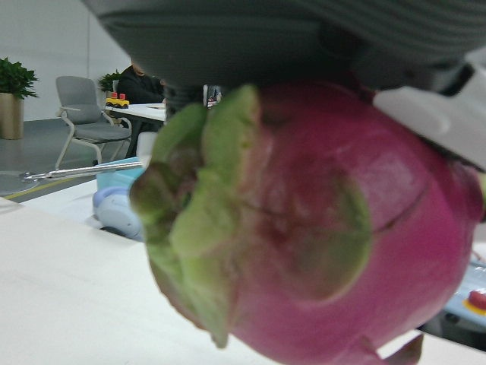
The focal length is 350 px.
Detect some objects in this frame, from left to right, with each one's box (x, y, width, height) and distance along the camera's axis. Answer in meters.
white table: [0, 181, 486, 184], 0.434 m
light blue plastic object: [93, 186, 50, 55], 0.579 m

